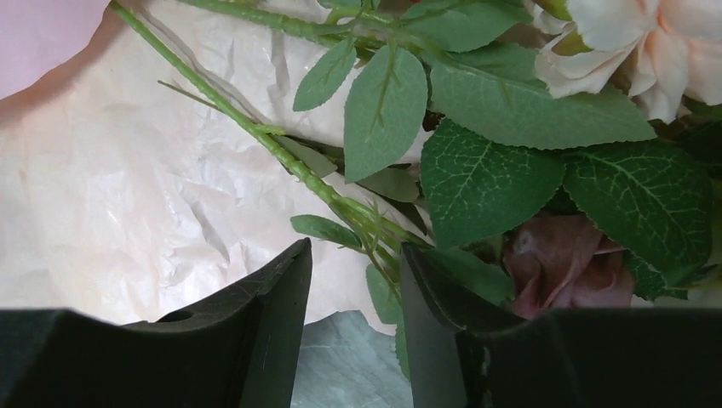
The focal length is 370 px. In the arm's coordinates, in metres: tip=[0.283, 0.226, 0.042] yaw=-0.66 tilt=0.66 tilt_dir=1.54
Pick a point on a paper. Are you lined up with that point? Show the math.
Paper: at (151, 201)
Going straight down, the gripper lands at: (364, 238)
Gap right in the image ≈ -0.140 m
Gap up in the image ≈ -0.006 m, after correcting for the viewing angle (in raw pixels, the point is above the landing spot)
Image right, in the arm's axes = (cos(yaw), sin(yaw)) = (cos(-0.66), sin(-0.66)) = (0.790, -0.613)
Image up, in the arm's axes = (-sin(yaw), cos(yaw)) = (0.613, 0.790)
Move = gap right × image right + gap up × image up = -0.140 × (0.790, -0.613) + (-0.006) × (0.613, 0.790) = (-0.114, 0.081) m
Target = tip + move = (0.283, 0.226) + (-0.114, 0.081) = (0.169, 0.307) m
Length of the move = √((-0.114)² + 0.081²) = 0.140 m
Lined up (within 0.02 m)? 0.140 ≥ 0.02, so no
